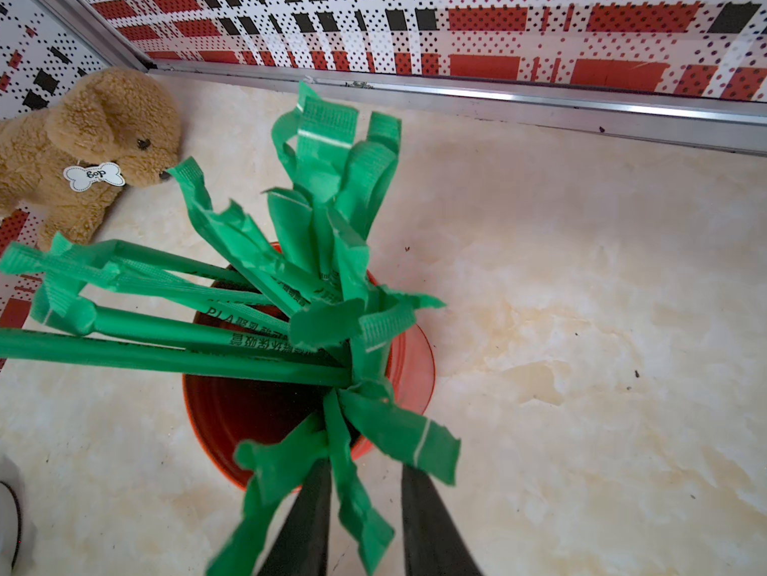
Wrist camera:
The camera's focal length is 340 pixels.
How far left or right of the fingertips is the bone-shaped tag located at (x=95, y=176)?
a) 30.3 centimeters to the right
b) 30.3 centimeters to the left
b) 30.3 centimeters to the left
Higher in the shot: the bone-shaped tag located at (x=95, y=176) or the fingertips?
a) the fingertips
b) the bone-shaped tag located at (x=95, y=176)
b) the bone-shaped tag located at (x=95, y=176)
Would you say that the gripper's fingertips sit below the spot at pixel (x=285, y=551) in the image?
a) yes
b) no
b) no
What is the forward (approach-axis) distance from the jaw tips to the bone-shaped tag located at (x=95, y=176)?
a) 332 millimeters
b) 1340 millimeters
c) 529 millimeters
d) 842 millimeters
a) 332 millimeters
